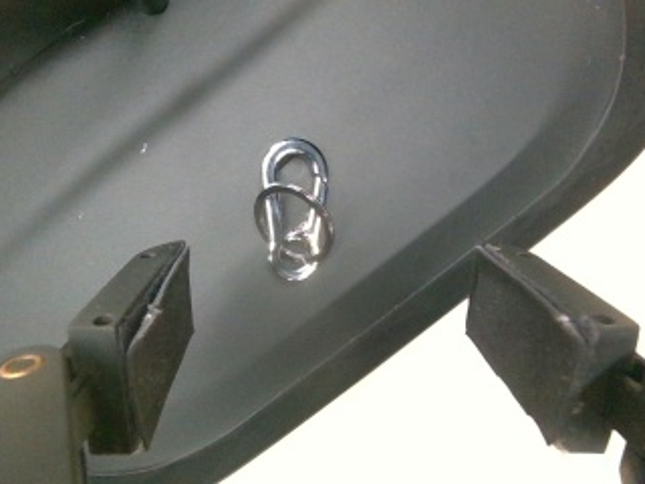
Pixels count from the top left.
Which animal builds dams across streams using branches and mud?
The beaver
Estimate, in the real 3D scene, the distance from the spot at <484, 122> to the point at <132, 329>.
14.4 cm
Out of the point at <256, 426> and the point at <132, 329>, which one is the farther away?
the point at <256, 426>
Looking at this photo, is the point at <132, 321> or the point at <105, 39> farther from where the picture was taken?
the point at <105, 39>
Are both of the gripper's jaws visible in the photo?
Yes, both are visible
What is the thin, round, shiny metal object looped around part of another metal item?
A metal ring, like a key ring
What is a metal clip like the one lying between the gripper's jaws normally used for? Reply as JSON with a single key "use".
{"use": "fastening or linking things together, such as keys, ropes or straps"}
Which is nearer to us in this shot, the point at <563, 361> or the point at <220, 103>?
the point at <563, 361>
